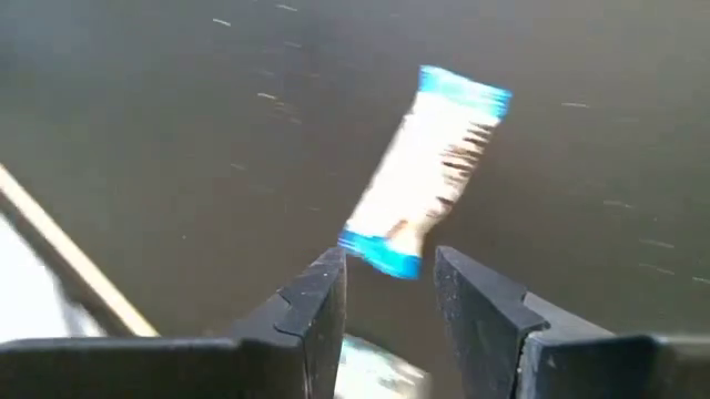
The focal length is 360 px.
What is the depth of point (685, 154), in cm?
14.0
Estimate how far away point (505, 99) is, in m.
0.159
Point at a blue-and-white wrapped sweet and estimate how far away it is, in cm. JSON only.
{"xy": [425, 166], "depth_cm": 16.3}
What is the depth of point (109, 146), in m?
0.226
